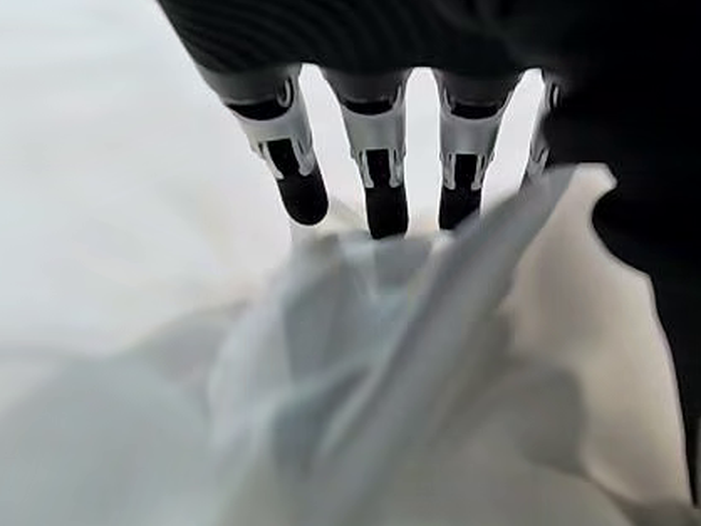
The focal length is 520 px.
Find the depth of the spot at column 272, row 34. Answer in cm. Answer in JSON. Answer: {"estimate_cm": 8.9}
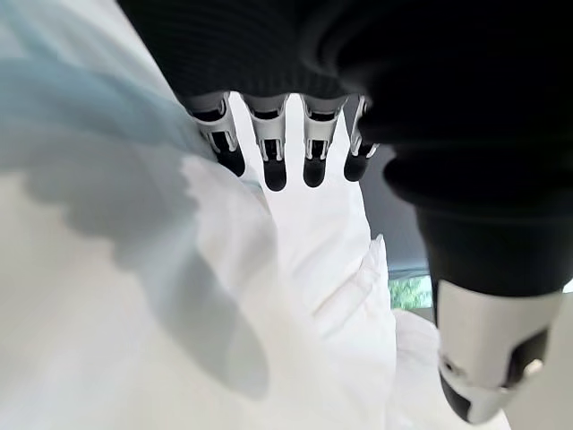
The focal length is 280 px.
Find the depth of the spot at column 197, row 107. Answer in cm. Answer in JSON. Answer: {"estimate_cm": 11.1}
